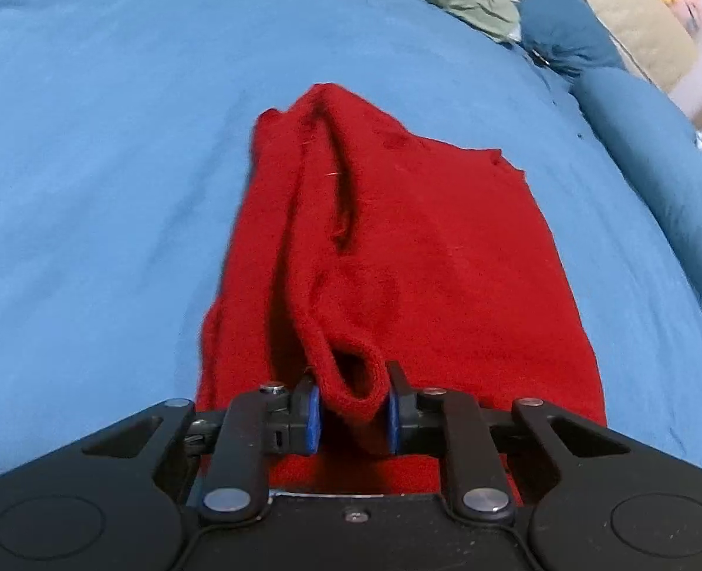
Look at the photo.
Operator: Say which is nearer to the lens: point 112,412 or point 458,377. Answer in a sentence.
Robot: The closer one is point 112,412.
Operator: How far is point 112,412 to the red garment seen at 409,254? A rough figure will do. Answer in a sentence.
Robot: I'd say 5 inches.
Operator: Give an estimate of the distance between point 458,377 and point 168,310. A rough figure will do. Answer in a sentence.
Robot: It's about 5 inches.
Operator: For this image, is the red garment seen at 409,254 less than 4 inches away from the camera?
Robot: No
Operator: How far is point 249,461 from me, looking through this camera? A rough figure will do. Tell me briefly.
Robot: Looks like 3 inches.
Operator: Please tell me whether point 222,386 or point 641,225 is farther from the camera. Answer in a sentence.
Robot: Point 641,225 lies farther out.
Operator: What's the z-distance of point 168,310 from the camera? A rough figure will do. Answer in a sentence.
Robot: The camera is 6 inches from point 168,310.
